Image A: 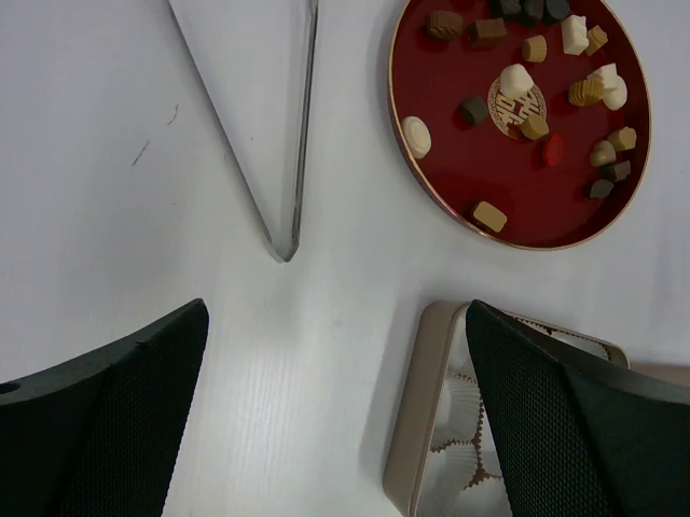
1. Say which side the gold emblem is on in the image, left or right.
Right.
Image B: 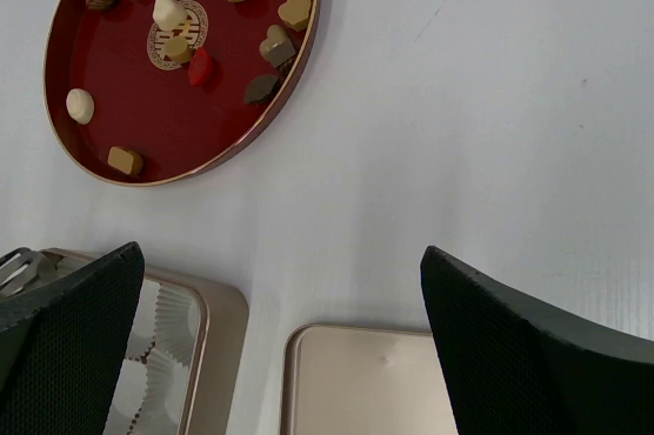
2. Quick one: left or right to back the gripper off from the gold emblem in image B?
Right.
